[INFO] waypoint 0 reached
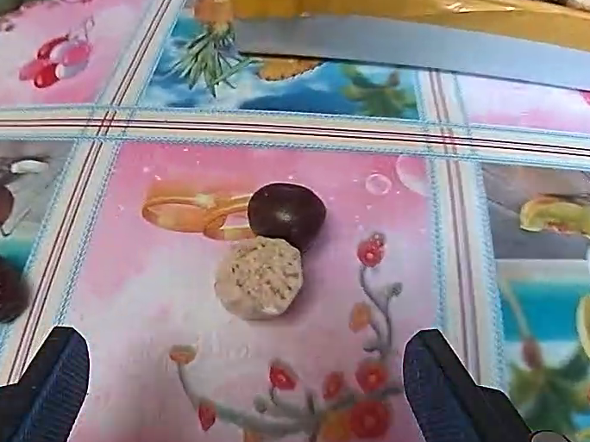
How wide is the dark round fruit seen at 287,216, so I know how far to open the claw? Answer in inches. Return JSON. {"estimate_in": 1.0}
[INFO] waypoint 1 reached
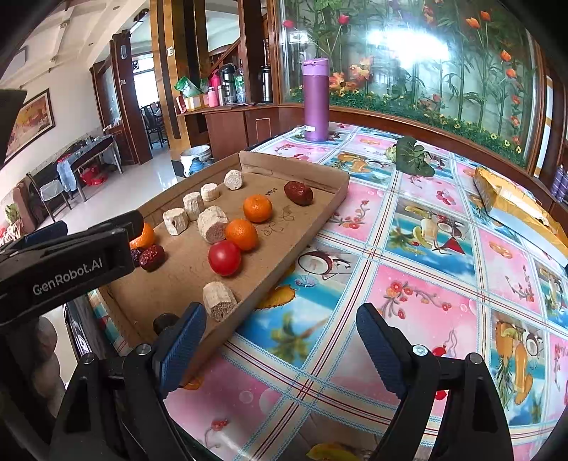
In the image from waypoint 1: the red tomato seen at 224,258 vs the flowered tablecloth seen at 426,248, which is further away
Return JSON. {"estimate": "flowered tablecloth"}
